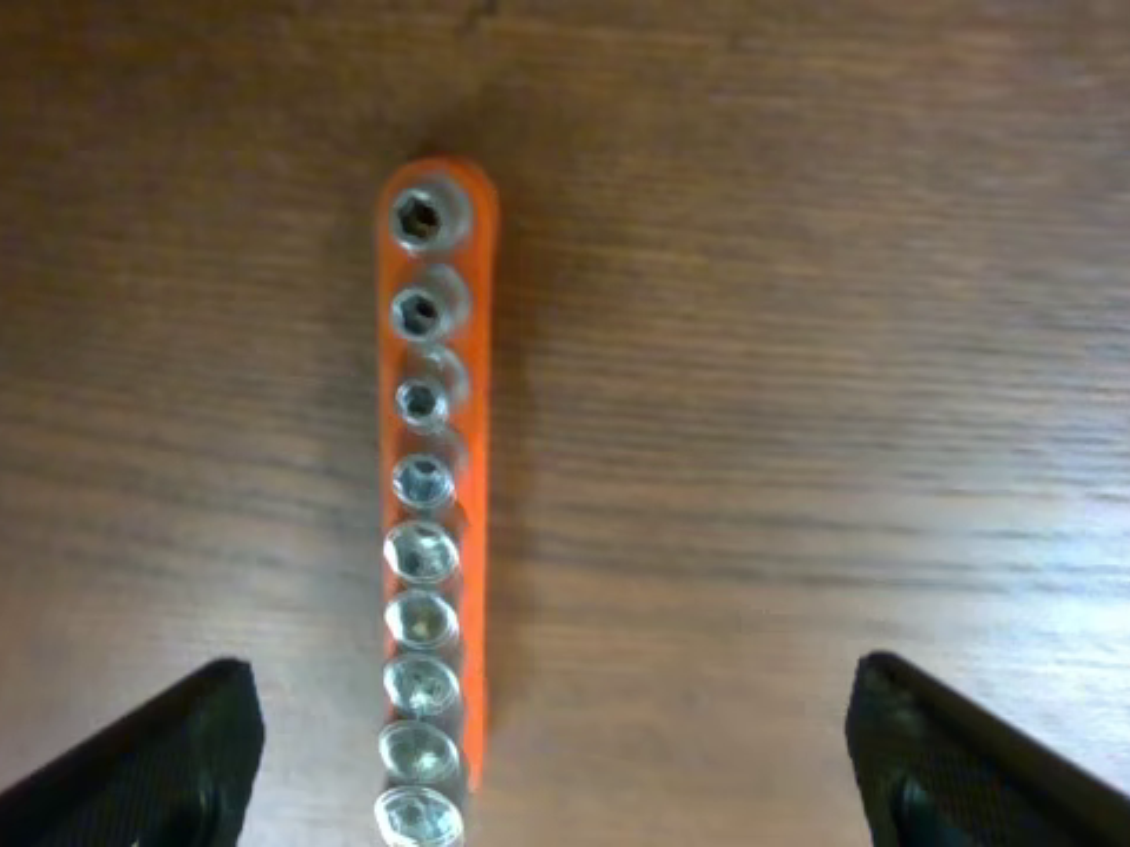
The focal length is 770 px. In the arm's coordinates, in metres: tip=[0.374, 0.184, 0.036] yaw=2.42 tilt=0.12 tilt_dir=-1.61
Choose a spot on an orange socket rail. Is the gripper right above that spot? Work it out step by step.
Orange socket rail: at (441, 210)
Spot straight below the gripper: (575, 524)
Gap right in the picture: about -0.017 m
Gap up in the picture: about 0.056 m
Picture right, in the arm's axes = (cos(yaw), sin(yaw)) = (cos(2.42), sin(2.42)) = (-0.751, 0.661)
Picture up, in the arm's axes = (-sin(yaw), cos(yaw)) = (-0.661, -0.751)
Move = gap right * picture right + gap up * picture up = -0.017 * (-0.751, 0.661) + 0.056 * (-0.661, -0.751) = (-0.024, -0.053) m
New position = tip + move = (0.374, 0.184) + (-0.024, -0.053) = (0.350, 0.131) m
Length of the move = sqrt((-0.024)^2 + (-0.053)^2) = 0.058 m
Lined up (within 0.02 m)? 0.058 >= 0.02, so no
